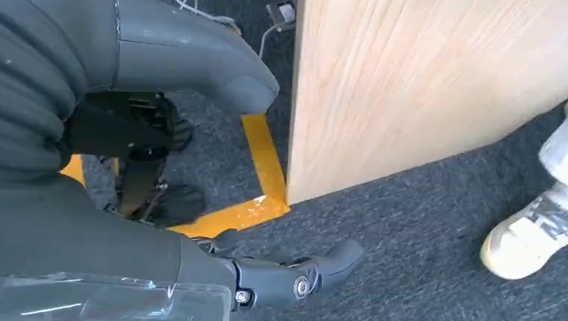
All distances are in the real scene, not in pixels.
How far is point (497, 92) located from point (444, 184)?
13.99 inches

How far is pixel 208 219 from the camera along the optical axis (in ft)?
2.496

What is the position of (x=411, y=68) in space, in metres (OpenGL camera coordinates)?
(0.142, 0.103, -0.359)

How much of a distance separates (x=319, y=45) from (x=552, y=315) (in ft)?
2.819

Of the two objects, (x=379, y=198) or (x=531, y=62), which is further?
(x=379, y=198)

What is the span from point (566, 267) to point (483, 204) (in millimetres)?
229

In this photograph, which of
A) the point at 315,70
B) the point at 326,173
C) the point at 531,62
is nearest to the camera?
the point at 315,70

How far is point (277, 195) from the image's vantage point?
794 mm

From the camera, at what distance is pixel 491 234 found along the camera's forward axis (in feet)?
2.320

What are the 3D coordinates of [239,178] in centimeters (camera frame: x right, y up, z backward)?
(-11.2, -4.7, -80.3)

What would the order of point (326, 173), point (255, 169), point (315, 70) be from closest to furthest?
1. point (315, 70)
2. point (326, 173)
3. point (255, 169)

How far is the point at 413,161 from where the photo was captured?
30.07 inches

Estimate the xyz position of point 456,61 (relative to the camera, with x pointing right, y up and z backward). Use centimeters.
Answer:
(20.2, 11.6, -37.5)

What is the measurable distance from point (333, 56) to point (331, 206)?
1.717 feet

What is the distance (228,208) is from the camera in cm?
77.4

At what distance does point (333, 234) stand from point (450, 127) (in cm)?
33.9

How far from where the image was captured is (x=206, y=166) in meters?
0.807

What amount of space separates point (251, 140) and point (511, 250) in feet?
2.093

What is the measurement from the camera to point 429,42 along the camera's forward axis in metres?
0.321

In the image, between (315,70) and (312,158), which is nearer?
(315,70)

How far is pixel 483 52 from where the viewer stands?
37.5 cm

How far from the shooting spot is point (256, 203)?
30.80 inches

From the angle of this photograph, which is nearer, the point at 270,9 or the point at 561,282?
the point at 561,282
